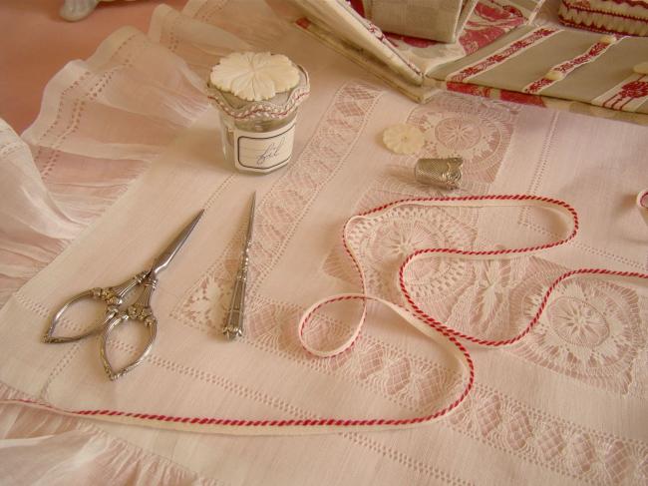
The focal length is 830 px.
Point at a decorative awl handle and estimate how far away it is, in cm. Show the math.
Pixel: (240, 286)
Edge pixels: (231, 339), (255, 193)
Size in the image = sqrt((255 - 231)^2 + (339 - 193)^2) = 148 px
Physical size: about 6.4 cm
Depth = focal length * physical size / size in the image = 830 * 6.4 / 148 = 35.9 cm
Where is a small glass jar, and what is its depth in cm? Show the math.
Pixel: (259, 127)
Edge pixels: (225, 157), (308, 84)
Size in the image = sqrt((308 - 225)^2 + (157 - 84)^2) = 111 px
Physical size: about 5.2 cm
Depth = focal length * physical size / size in the image = 830 * 5.2 / 111 = 38.9 cm
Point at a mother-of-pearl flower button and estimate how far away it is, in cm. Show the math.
Pixel: (254, 75)
Edge pixels: (209, 76), (298, 75)
Size in the image = sqrt((298 - 209)^2 + (76 - 75)^2) = 89 px
Physical size: about 4.1 cm
Depth = focal length * physical size / size in the image = 830 * 4.1 / 89 = 38.2 cm
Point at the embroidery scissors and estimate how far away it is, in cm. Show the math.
Pixel: (117, 303)
Edge pixels: (73, 341), (202, 210)
Size in the image = sqrt((202 - 73)^2 + (341 - 210)^2) = 184 px
Physical size: about 8.0 cm
Depth = focal length * physical size / size in the image = 830 * 8.0 / 184 = 36.1 cm
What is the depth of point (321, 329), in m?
0.36
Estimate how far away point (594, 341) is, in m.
0.36
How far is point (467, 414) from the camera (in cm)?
33.7
